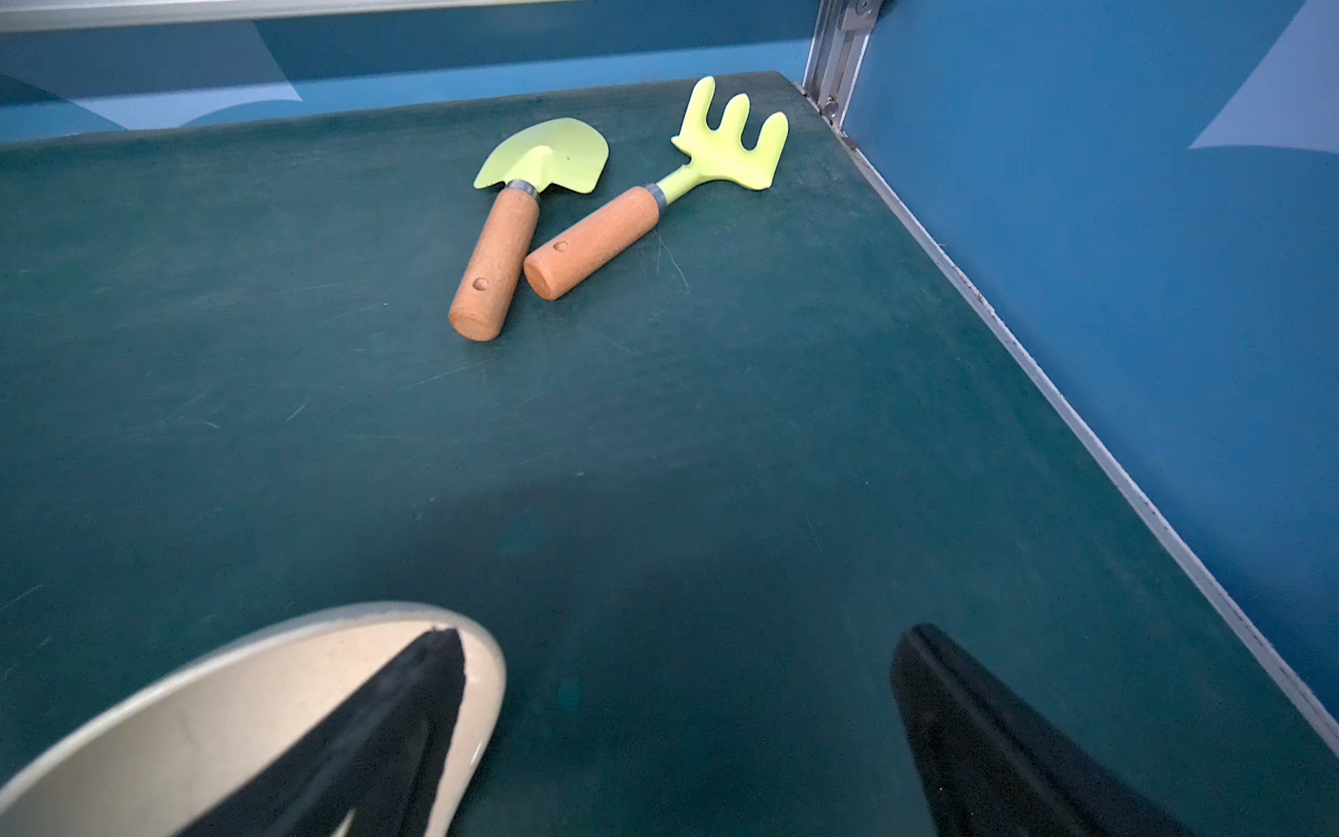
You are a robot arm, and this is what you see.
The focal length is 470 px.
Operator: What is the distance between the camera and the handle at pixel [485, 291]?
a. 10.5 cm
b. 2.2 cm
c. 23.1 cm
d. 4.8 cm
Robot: c
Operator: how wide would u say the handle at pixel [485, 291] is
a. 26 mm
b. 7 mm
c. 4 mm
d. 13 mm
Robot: a
